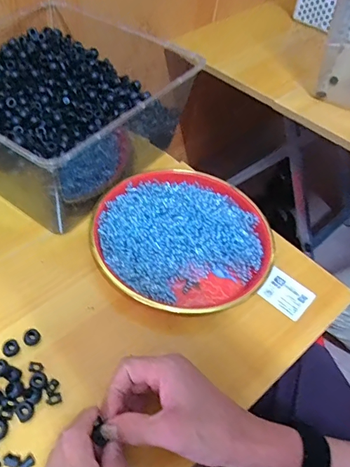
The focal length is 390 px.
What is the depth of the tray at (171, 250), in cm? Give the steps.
Opposite edges: (92, 242), (272, 242)
Actual span ≈ 23.0 cm
Apparent span = 272 - 92 = 180 px
Depth = focal length · actual span / apparent span = 390 · 23.0 / 180 = 49.8 cm
